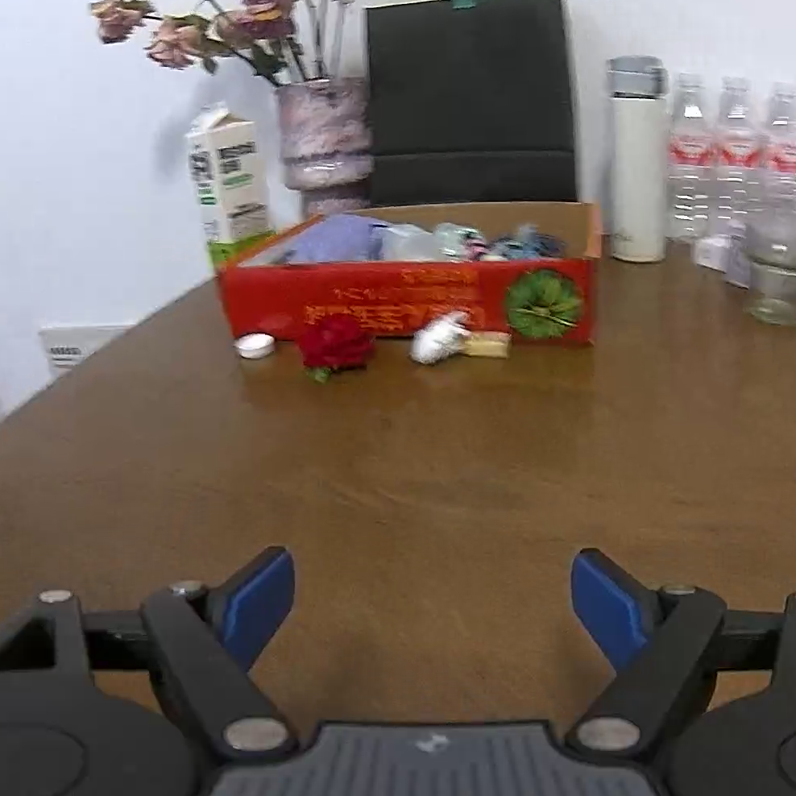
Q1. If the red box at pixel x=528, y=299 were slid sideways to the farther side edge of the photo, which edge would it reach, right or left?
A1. left

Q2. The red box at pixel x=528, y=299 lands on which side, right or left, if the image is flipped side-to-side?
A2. left

